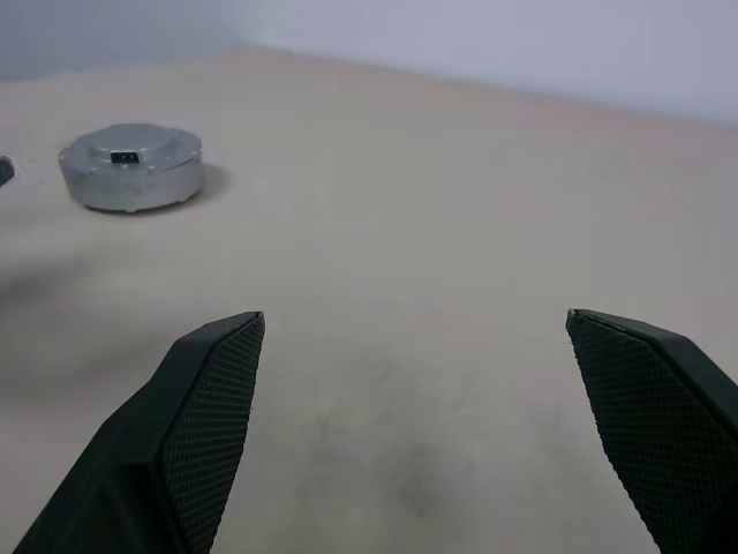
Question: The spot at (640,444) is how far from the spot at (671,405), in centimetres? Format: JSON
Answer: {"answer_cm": 1.2}

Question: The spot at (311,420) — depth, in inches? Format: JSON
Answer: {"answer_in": 6.4}

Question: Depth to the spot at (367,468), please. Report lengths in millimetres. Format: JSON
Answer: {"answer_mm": 150}

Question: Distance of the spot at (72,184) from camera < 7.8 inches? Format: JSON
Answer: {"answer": false}

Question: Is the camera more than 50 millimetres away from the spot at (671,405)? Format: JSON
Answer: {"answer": true}

